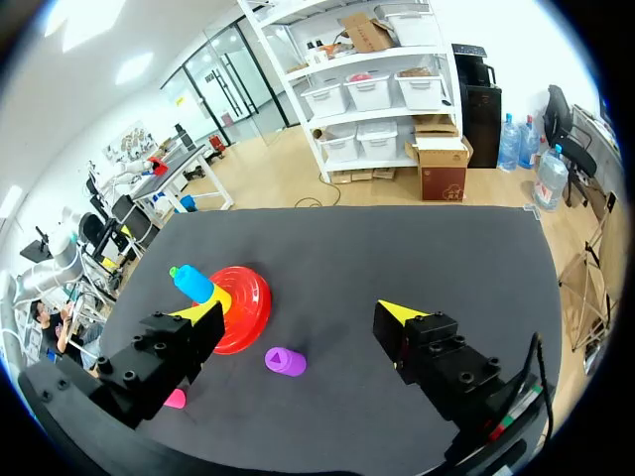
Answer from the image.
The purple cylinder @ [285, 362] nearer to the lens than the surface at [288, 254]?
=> Yes.
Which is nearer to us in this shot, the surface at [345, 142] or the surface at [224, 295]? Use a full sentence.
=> Depth-wise, of the surface at [345, 142] and the surface at [224, 295], the nearer is the surface at [224, 295].
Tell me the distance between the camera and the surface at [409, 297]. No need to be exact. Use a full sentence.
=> The surface at [409, 297] is at a depth of 26 cm.
